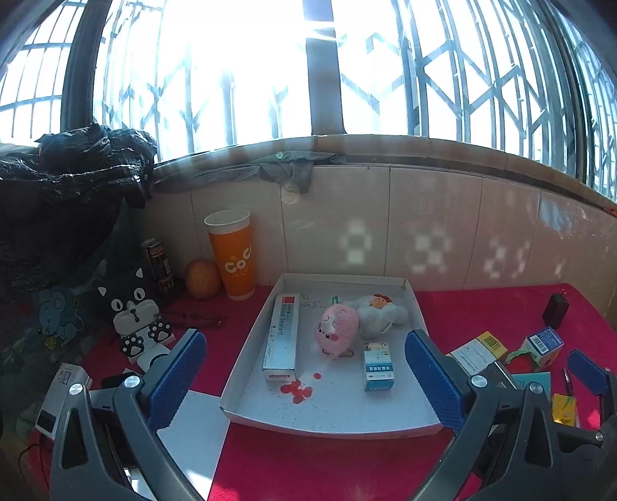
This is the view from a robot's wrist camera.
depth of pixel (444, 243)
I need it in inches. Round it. 17 inches.
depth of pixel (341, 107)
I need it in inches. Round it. 18 inches.
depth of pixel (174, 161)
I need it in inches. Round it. 18 inches.
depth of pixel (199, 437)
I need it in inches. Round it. 8 inches.
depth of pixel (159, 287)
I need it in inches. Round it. 17 inches.
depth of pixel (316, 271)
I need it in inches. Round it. 19 inches.
